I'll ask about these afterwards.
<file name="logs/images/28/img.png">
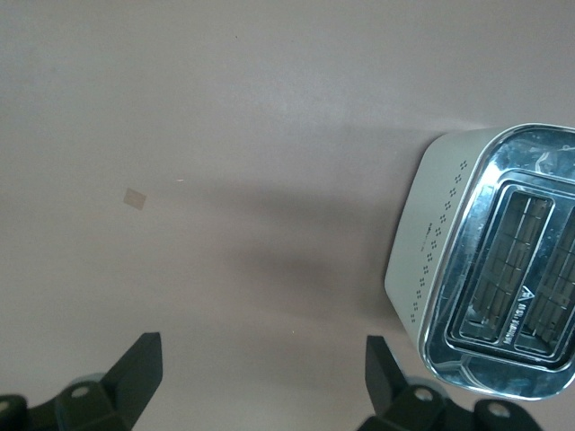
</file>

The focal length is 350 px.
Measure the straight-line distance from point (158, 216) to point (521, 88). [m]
0.514m
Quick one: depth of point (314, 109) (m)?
0.458m
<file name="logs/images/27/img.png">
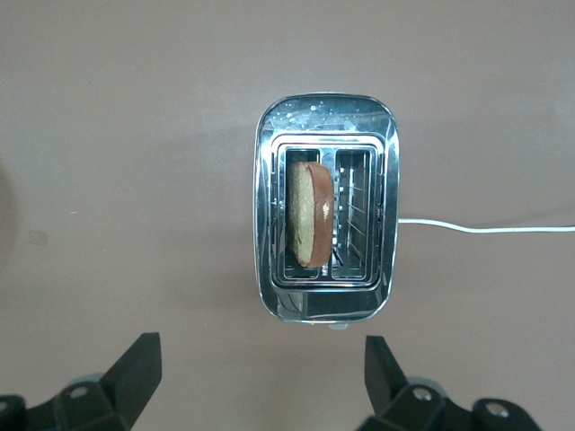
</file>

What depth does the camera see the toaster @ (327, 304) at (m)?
0.381m
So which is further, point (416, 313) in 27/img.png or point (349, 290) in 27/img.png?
Point (416, 313) in 27/img.png
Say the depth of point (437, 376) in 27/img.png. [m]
0.594m
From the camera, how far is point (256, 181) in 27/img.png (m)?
0.369m
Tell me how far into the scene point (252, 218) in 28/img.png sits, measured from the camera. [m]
0.492m
